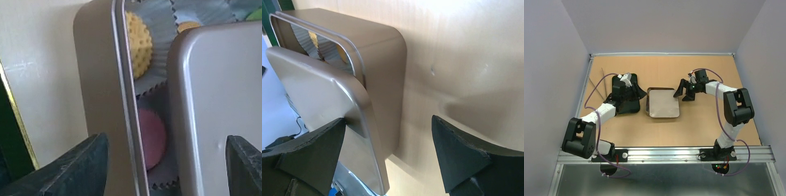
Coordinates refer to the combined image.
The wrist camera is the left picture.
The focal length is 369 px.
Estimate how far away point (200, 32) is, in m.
0.200
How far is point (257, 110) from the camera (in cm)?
23.1
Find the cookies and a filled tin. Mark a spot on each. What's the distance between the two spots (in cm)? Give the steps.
Cookies: at (150, 137), depth ≈ 23.0 cm
Filled tin: at (118, 190), depth ≈ 22.1 cm
Offset in the image plane ≈ 3.6 cm
Depth offset = 23.0 - 22.1 = 0.9 cm
Distance = √(offset in the image plane² + depth offset²) = √(3.6² + 0.9²) = 3.7 cm
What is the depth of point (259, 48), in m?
0.233
